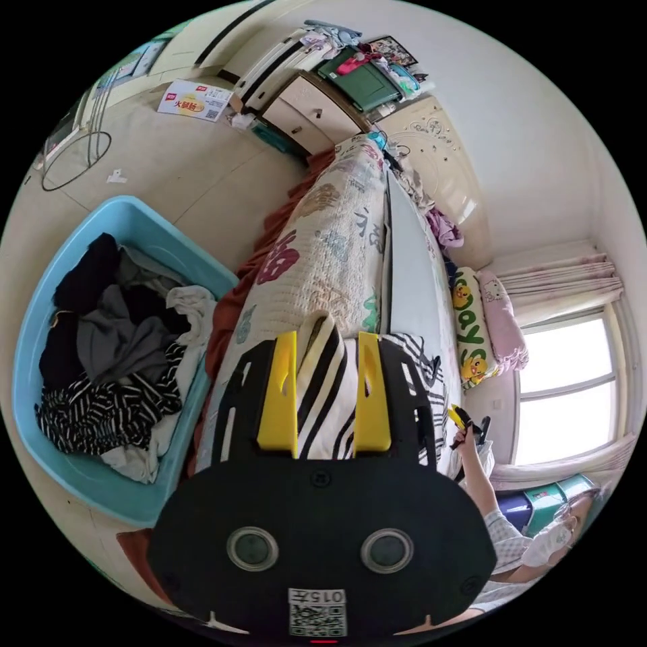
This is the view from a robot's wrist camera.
In camera coordinates, point (332, 306) has a depth of 10.6 inches.
A straight line from point (443, 201) to point (259, 187) would be 63.6 inches long.
The distance from the camera to point (224, 323) is 12.3 inches.
The estimated depth of point (450, 263) from the camera is 61.2 inches.
Seen from the camera, point (358, 323) lies at a depth of 11.7 inches.
The depth at point (259, 187) is 28.7 inches.
Point (443, 201) is at a depth of 51.9 inches.
